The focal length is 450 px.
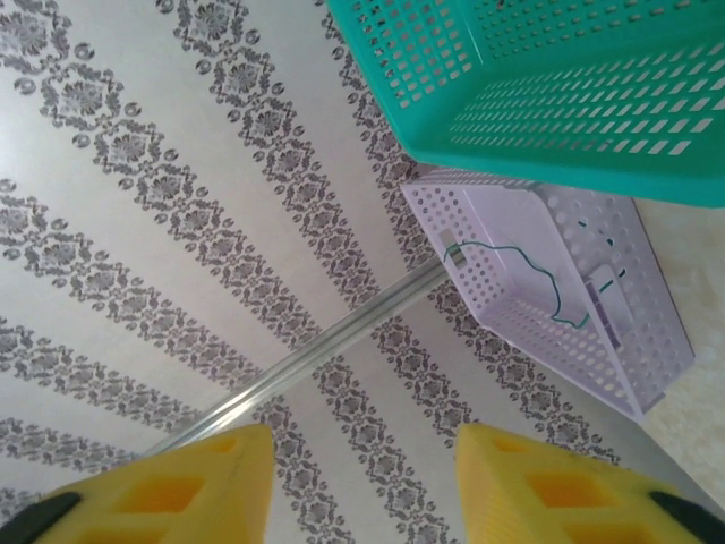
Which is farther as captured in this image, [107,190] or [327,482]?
[327,482]

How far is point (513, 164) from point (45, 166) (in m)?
0.418

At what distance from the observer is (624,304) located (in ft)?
1.223

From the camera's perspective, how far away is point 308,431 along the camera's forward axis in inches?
31.26

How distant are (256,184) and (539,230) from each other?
34.7cm

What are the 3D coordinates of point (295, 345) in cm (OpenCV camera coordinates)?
(-12.7, 12.8, 83.5)

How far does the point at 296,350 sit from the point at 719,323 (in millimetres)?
649

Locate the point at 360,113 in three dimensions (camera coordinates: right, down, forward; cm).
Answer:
(-0.2, -20.3, 55.6)

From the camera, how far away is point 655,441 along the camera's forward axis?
0.595m

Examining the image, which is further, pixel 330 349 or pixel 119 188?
pixel 330 349

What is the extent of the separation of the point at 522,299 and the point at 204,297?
1.532 feet

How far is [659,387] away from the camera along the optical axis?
0.399 metres

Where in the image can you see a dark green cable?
(559, 299)

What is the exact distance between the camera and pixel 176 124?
1.475 feet

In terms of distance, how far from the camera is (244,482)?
0.069 metres

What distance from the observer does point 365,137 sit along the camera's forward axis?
584 millimetres

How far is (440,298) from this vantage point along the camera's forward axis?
2.828 ft

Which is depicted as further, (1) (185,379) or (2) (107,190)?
(1) (185,379)
